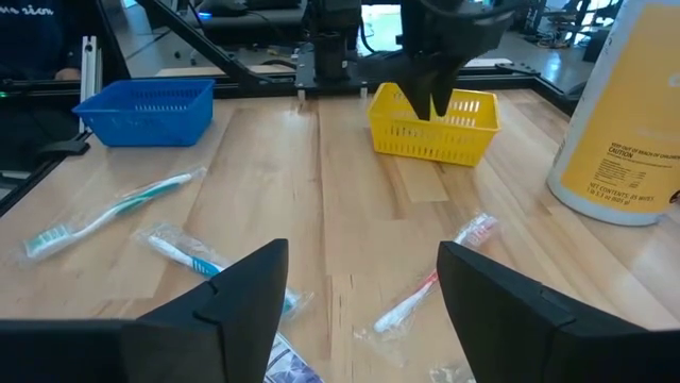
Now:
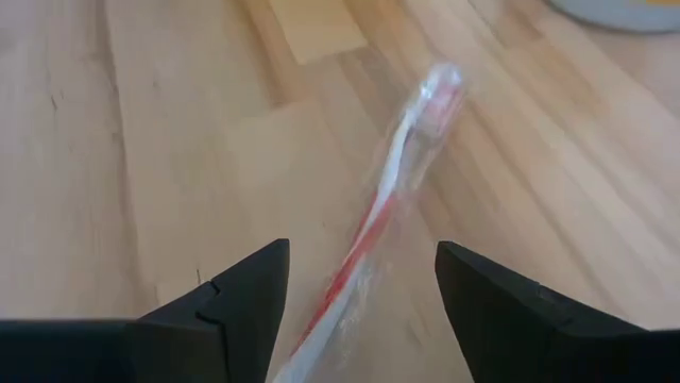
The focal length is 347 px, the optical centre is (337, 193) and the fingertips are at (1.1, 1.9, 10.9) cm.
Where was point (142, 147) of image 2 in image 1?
[331, 221]
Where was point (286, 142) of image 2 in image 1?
[399, 234]
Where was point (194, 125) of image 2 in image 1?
[356, 218]
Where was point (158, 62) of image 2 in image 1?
[342, 188]
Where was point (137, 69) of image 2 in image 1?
[332, 189]
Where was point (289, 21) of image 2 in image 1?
[409, 183]
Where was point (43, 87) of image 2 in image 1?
[290, 189]
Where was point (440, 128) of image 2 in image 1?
[479, 241]
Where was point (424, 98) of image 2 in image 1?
[473, 226]
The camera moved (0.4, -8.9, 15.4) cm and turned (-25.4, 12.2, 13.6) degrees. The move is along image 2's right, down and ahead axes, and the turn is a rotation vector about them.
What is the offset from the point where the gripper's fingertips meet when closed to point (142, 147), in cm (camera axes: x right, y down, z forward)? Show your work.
Same point in image 1: (331, 221)
Lens distortion: small
Without the rotation = (331, 221) rotated by (25.4, -12.2, -13.6) degrees = (240, 71)
Shift in x = 240 - 142 = 98 px
Pixels from centre = 240 - 337 = -97 px
Depth = (focal length * move right - pixels from centre * move ahead) / shift = (347 * 0.4 - (-97) * 15.4) / 98 = (138.8 - (-1493.8)) / 98 = 1632.6 / 98 = 16.7 cm
Right of the camera = (x - centre x) * depth / focal length = (142 - 337) * 16.7 / 347 = -9.4 cm
Down from the camera = (y - centre y) * depth / focal length = (147 - 193) * 16.7 / 347 = -2.2 cm
From the fingertips = (right, down, depth) - fingertips = (-9.4, -2.2, 16.7) - (1.1, 1.9, 10.9) = (-10.5, -4.1, 5.8) cm
Is that point where the fingertips would close? no
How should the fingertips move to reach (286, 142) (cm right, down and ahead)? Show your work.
Same point in image 1: (399, 234)
Lens distortion: small
Without the rotation = (399, 234) rotated by (25.4, -12.2, -13.6) degrees = (314, 70)
Shift in y = 70 - 142 = -72 px
Pixels from centre = 70 - 193 = -123 px
Depth = (focal length * move down - pixels from centre * move ahead) / shift = (347 * (-8.9) - (-123) * 15.4) / (-72) = (-3088.3 - (-1894.2)) / (-72) = -1194.1 / (-72) = 16.6 cm
Right of the camera = (x - centre x) * depth / focal length = (286 - 337) * 16.6 / 347 = -2.4 cm
Down from the camera = (y - centre y) * depth / focal length = (142 - 193) * 16.6 / 347 = -2.4 cm
From the fingertips = (right, down, depth) - fingertips = (-2.4, -2.4, 16.6) - (1.1, 1.9, 10.9) = (-3.5, -4.3, 5.7) cm
Is that point where the fingertips would close? no
